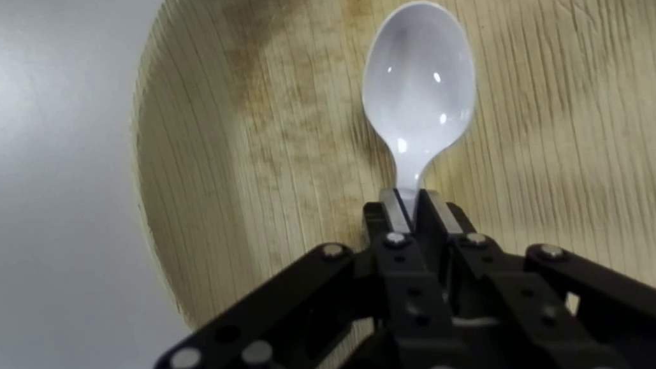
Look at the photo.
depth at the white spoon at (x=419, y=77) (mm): 166
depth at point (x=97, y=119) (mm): 218
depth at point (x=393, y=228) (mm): 135
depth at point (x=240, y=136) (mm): 194
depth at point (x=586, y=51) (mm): 154
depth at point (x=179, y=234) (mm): 204
